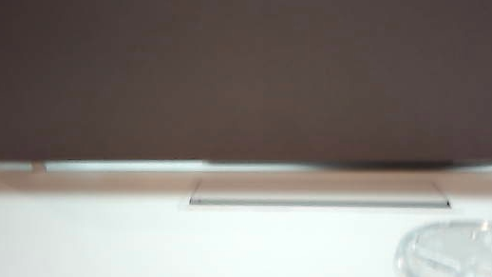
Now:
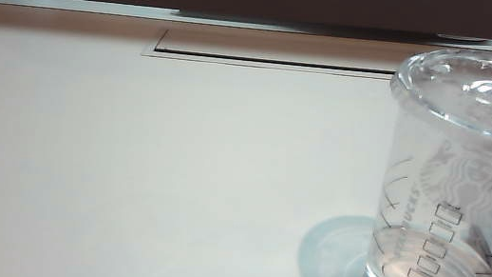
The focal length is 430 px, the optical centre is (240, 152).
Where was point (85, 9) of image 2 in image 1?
[127, 168]
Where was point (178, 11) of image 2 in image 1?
[208, 162]
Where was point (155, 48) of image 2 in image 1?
[190, 200]
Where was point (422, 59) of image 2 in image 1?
[416, 235]
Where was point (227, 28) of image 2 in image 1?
[255, 173]
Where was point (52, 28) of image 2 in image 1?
[99, 190]
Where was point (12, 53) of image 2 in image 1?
[64, 219]
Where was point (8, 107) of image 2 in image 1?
[59, 274]
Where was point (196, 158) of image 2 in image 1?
out of view
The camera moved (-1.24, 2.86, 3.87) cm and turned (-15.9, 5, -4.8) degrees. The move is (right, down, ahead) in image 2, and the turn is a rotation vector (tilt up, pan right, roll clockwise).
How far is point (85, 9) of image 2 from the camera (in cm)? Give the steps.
In image 1: (127, 168)
Lens distortion: small
Without the rotation = (127, 168) rotated by (15.9, -5, 4.8) degrees = (85, 33)
Shift in y = 33 - 9 = 24 px
Pixels from centre = 33 - 152 = -119 px
Depth = (focal length × move down - pixels from centre × move ahead) / shift = (430 × 2.86 - (-119) × 3.87) / 24 = (1229.8 - (-460.53)) / 24 = 1690.33 / 24 = 70.4 cm
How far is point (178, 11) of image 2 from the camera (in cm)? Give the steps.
In image 1: (208, 162)
Lens distortion: small
Without the rotation = (208, 162) rotated by (15.9, -5, 4.8) degrees = (172, 35)
Shift in y = 35 - 11 = 24 px
Pixels from centre = 35 - 152 = -117 px
Depth = (focal length × move down - pixels from centre × move ahead) / shift = (430 × 2.86 - (-117) × 3.87) / 24 = (1229.8 - (-452.79)) / 24 = 1682.59 / 24 = 70.1 cm
